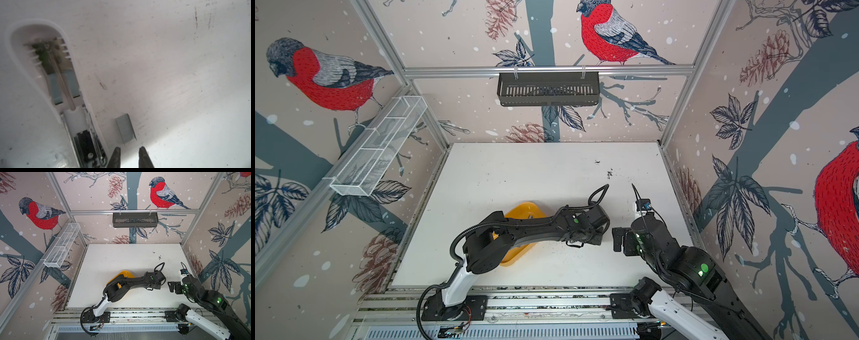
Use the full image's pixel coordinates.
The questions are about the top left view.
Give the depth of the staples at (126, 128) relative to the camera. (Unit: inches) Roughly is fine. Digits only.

4

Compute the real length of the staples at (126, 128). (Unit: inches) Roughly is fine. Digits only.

1

